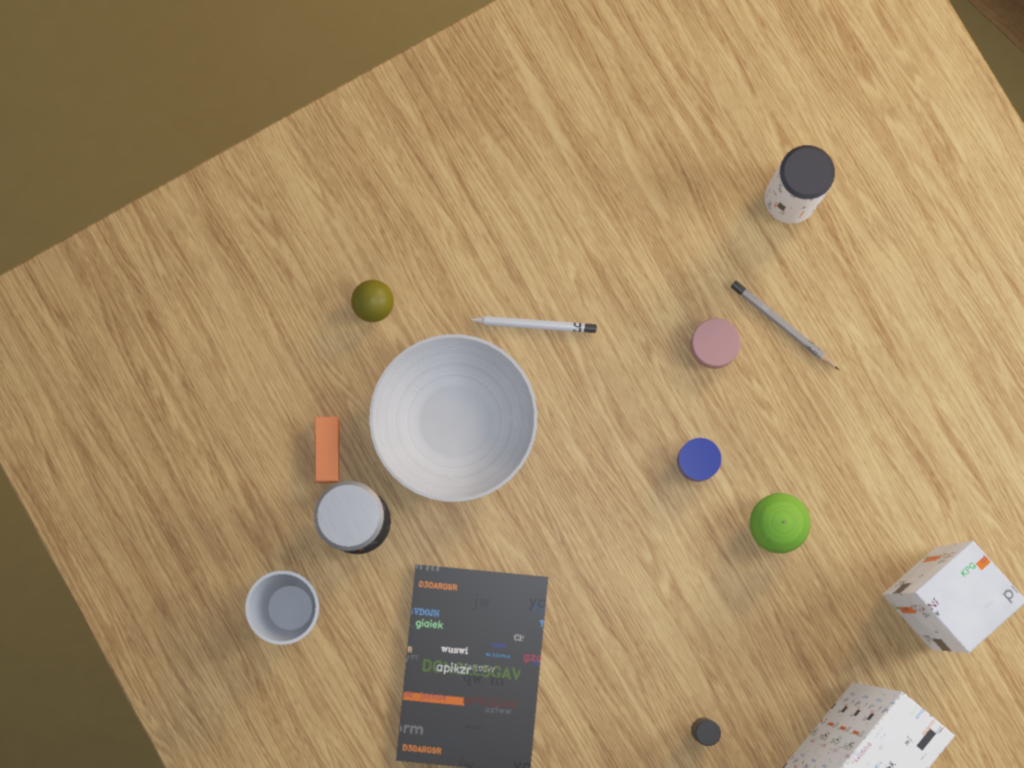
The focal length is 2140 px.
Input: Tell me the distance from the camera to the cylinder @ (715, 343). (in meters)
Output: 2.13 meters
Input: I need the width of the cylinder @ (715, 343). (in meters)
Output: 0.05 meters
Input: Width of the ball greater than 0.1 meters? Write 1 for yes and 0 for no.
Output: 0
